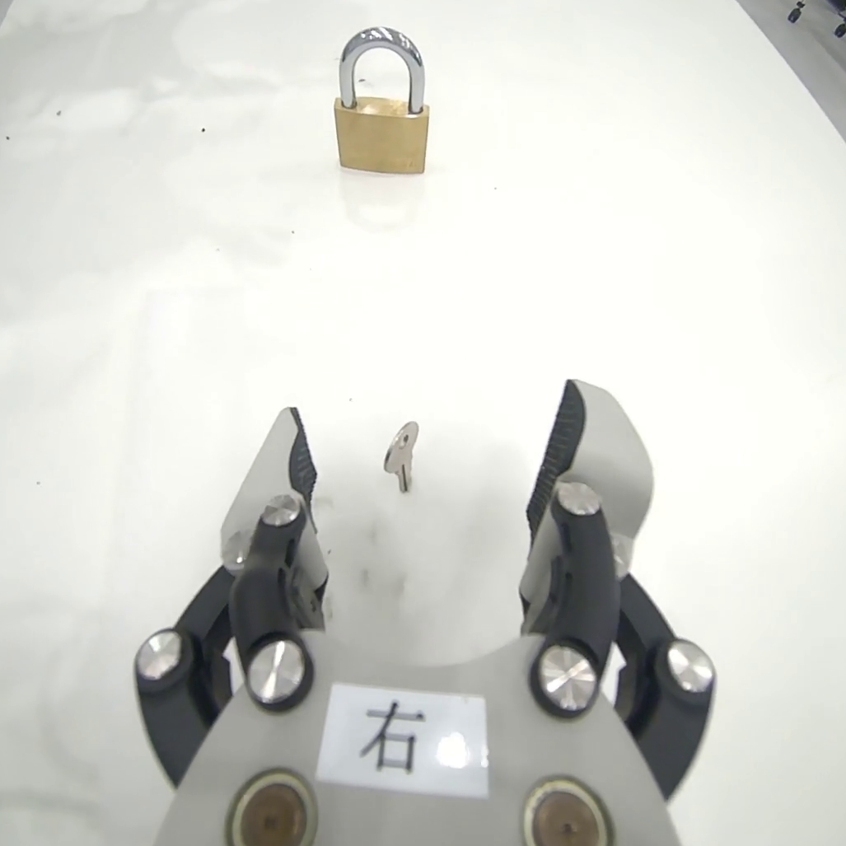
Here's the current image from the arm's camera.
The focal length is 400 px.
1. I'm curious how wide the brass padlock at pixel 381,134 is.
4 cm
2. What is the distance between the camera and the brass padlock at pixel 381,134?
19 cm
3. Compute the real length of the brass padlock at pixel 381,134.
6 cm
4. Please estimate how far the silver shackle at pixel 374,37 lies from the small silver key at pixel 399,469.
17 cm
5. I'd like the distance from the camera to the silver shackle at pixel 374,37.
15 cm
